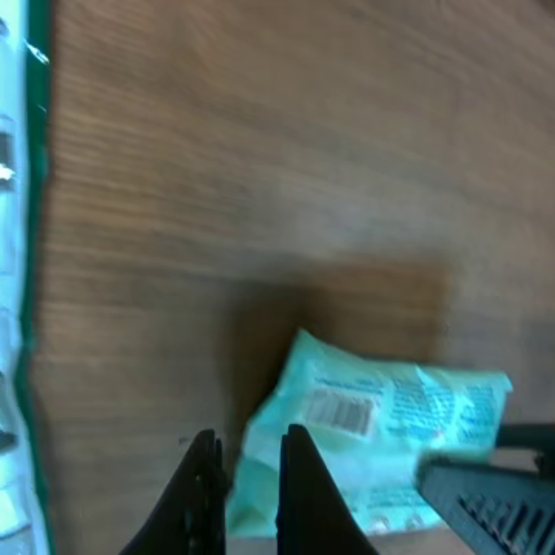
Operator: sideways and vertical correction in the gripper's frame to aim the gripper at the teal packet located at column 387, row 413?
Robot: right: 5.2 cm, then down: 5.9 cm
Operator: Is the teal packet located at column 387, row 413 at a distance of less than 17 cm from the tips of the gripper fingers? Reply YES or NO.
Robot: YES
